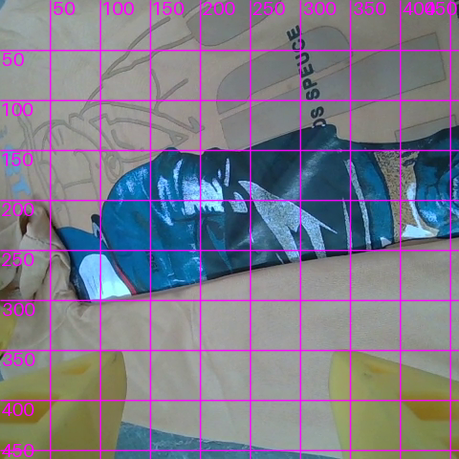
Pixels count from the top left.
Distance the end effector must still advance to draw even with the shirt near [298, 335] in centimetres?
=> about 8.2 cm
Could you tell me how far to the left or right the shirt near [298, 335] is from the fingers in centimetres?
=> 3.8 cm to the right
